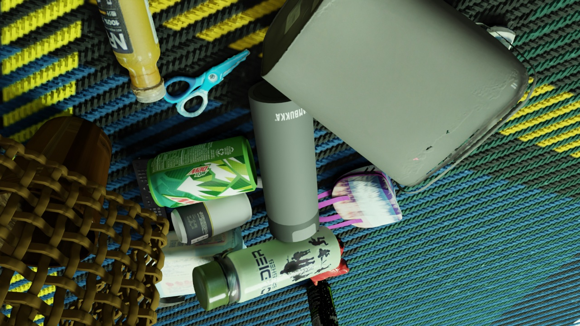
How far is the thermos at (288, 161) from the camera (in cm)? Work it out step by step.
Opposite edges: (266, 81), (290, 242)
Physical span parallel to the image plane ≈ 23.6 cm
Span in the image = √((290 − 266)² + (242 − 81)²) = 163 px
Focal length ≈ 420 px
Distance = focal length × physical span ÷ span in the image = 420 × 23.6 ÷ 163 = 60.8 cm
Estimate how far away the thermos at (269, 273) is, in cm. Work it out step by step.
Opposite edges: (194, 289), (341, 248)
Physical span parallel to the image plane ≈ 24.0 cm
Span in the image = √((341 − 194)² + (289 − 248)²) = 153 px
Distance = focal length × physical span ÷ span in the image = 420 × 24.0 ÷ 153 = 65.9 cm
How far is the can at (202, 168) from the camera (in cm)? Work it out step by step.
Opposite edges: (148, 185), (255, 163)
Physical span parallel to the image plane ≈ 16.0 cm
Span in the image = √((255 − 148)² + (185 − 163)²) = 109 px
Distance = focal length × physical span ÷ span in the image = 420 × 16.0 ÷ 109 = 61.7 cm
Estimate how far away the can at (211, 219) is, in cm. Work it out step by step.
Opposite edges: (173, 227), (251, 208)
Physical span parallel to the image plane ≈ 12.7 cm
Span in the image = √((251 − 173)² + (227 − 208)²) = 80 px
Distance = focal length × physical span ÷ span in the image = 420 × 12.7 ÷ 80 = 66.7 cm
